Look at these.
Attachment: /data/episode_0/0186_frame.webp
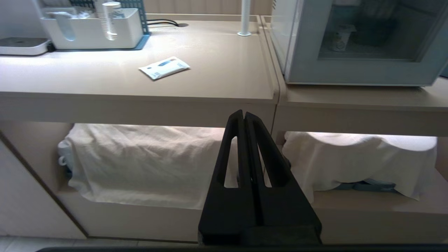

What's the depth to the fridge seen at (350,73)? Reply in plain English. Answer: Roughly 22.7 in from the viewpoint.
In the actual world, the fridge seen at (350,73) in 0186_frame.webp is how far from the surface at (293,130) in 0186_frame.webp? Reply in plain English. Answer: My estimate is 7.9 in.
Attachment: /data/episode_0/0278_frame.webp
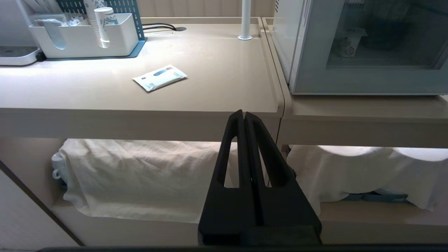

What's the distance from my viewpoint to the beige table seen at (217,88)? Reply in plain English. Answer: Close to 23.5 in.
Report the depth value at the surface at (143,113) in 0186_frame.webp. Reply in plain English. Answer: The camera is 23.9 in from the surface at (143,113) in 0186_frame.webp.
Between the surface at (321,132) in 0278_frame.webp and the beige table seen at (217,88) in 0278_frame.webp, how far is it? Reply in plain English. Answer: Approximately 11.1 in.
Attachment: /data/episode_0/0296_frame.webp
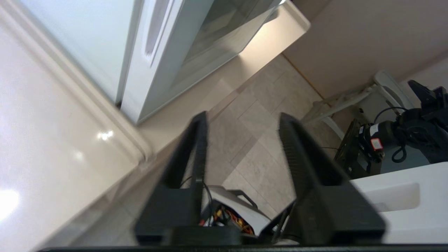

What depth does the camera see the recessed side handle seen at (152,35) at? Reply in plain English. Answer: Somewhere near 9.6 in.
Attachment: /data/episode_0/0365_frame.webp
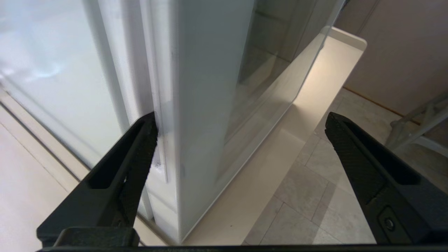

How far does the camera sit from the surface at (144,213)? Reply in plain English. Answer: 10.8 in.
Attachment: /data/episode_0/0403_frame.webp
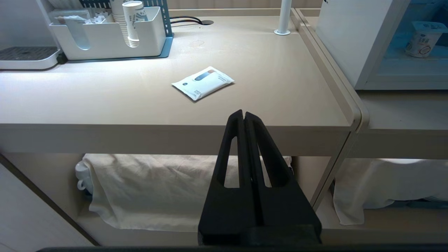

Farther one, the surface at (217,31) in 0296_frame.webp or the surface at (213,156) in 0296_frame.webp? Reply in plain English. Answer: It would be the surface at (213,156) in 0296_frame.webp.
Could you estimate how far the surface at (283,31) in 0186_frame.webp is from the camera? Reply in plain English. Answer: It's about 24.8 in away.
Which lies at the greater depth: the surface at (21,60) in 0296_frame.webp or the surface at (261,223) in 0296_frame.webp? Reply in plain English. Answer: The more distant is the surface at (261,223) in 0296_frame.webp.
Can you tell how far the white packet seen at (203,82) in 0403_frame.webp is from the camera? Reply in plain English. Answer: Estimated at 22.1 in.
